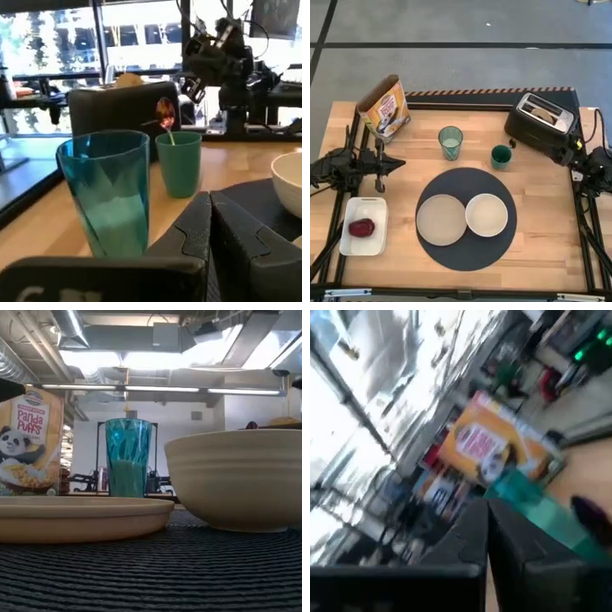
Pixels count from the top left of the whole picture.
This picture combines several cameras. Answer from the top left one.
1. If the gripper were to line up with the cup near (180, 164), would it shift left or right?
left
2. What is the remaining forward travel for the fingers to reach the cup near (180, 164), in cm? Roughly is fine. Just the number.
32
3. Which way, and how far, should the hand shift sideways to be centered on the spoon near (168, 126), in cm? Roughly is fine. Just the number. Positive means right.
-4
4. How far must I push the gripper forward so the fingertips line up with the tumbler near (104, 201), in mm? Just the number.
125
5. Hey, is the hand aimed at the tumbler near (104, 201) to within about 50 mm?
no
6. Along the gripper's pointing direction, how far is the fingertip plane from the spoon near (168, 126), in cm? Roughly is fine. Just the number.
39
